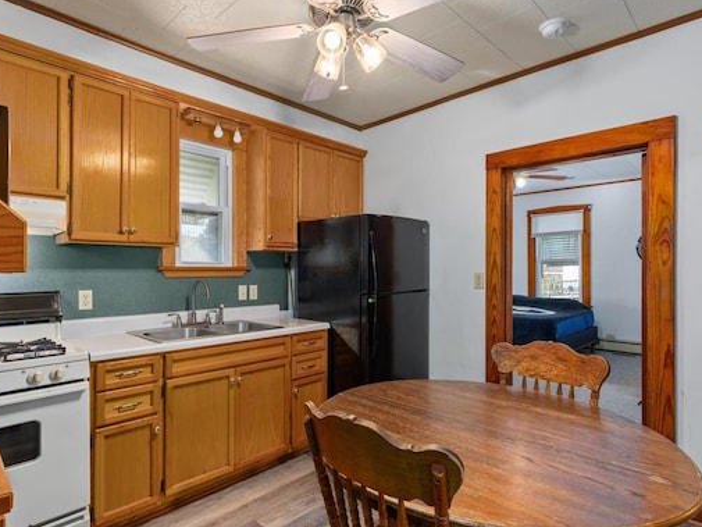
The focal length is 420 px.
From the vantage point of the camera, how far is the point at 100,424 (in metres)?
1.92

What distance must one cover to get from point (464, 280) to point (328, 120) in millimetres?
1784

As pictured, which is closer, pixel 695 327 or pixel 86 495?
pixel 86 495

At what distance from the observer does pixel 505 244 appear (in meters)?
2.99

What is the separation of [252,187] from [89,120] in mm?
1145

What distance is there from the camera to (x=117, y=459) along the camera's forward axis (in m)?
1.99

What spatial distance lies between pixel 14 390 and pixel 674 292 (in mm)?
3143

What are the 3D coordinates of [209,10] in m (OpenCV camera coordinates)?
(-0.73, -1.29, 2.13)

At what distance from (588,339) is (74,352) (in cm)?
598

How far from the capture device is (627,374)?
4927 mm

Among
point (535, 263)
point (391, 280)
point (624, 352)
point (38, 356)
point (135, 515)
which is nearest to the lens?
point (38, 356)

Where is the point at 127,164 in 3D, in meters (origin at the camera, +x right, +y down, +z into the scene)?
(-1.28, -0.56, 2.36)

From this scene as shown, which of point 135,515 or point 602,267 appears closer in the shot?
point 135,515

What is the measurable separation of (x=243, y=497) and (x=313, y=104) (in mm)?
2827

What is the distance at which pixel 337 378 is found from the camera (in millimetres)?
2994

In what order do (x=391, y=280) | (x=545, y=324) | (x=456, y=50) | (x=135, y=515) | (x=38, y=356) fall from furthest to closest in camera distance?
(x=545, y=324) > (x=391, y=280) > (x=456, y=50) > (x=135, y=515) > (x=38, y=356)

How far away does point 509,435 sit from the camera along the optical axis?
135cm

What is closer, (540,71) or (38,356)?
(38,356)

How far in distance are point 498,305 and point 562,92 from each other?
1423mm

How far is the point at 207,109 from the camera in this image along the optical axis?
278cm

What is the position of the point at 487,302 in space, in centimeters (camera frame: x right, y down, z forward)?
(95, 28, 300)

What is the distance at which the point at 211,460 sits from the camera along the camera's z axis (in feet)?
7.71

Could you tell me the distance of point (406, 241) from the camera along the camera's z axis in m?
3.18
